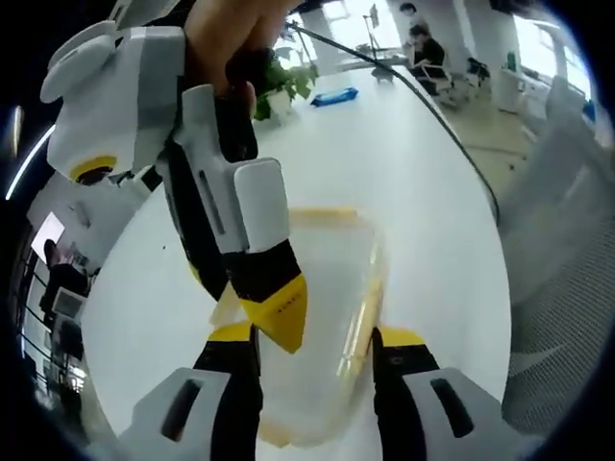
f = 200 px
How much farther away does pixel x=447, y=80 sit than pixel x=460, y=148? -> ~154.3 centimeters
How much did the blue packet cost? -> Can't tell from the photo.
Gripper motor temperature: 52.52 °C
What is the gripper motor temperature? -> The gripper motor temperature is 52.52 °C.
Please compute the straight-line distance between the container at x=328, y=317 and the plant at x=282, y=81. -> ~69.7 centimeters
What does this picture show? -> A fisheye view of an office shows gripper fingers over a white table, with a hand-held gripper device reaching toward a clear container with yellowish edges.
Between the white table at x=405, y=163 and the container at x=328, y=317, what's closest to the camera? -> the container
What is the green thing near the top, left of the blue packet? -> It is a leafy potted plant.
How far apart, point to point, are the white table at x=405, y=163 and pixel x=460, y=148? -> ~13.4 centimeters
